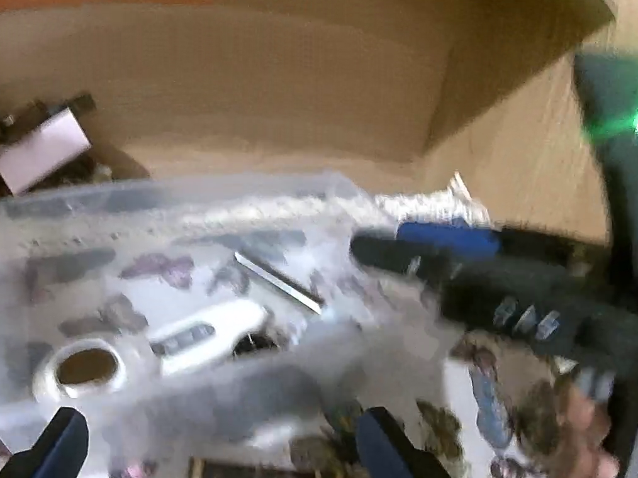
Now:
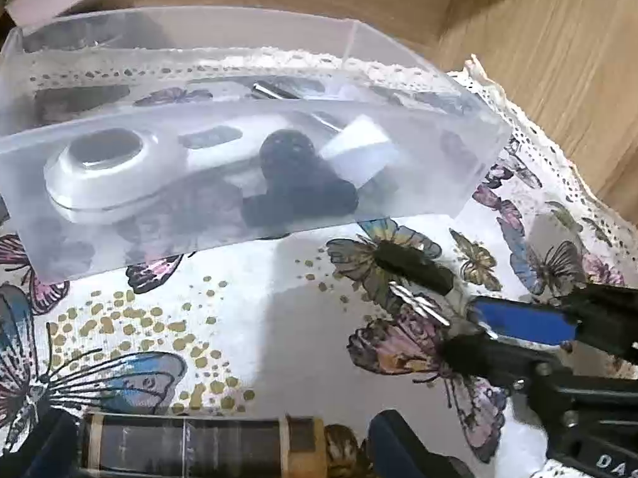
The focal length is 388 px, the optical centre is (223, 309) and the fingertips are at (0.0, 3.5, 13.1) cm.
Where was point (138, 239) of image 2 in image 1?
[120, 446]
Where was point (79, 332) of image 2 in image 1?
out of view
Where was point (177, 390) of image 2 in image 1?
out of view
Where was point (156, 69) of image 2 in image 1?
[141, 230]
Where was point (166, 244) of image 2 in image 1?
[144, 452]
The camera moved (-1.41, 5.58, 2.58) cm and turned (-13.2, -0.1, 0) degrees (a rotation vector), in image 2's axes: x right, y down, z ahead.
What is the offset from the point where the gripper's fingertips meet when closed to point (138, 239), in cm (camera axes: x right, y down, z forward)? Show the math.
Match in image 1: (120, 446)
Lens distortion: too large to triangulate
Estimated depth ≈ 14.9 cm
Right of the camera = (x - centre x) * depth / focal length = (138 - 223) * 14.9 / 388 = -3.3 cm
Down from the camera = (y - centre y) * depth / focal length = (239 - 309) * 14.9 / 388 = -2.7 cm
From the fingertips = (right, down, depth) - fingertips = (-3.3, -2.7, 14.9) - (0.0, 3.5, 13.1) = (-3.3, -6.2, 1.8) cm
Between the fingers? no
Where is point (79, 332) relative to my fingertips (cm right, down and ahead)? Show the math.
Match in image 1: out of view, so can't triangulate
Estimated depth ≈ 14.0 cm
Right of the camera ≈ -5.5 cm
Down from the camera ≈ 0.9 cm
From the fingertips = (right, down, depth) - fingertips = (-5.5, 0.9, 14.0) - (0.0, 3.5, 13.1) = (-5.5, -2.6, 0.9) cm
Between the fingers? no
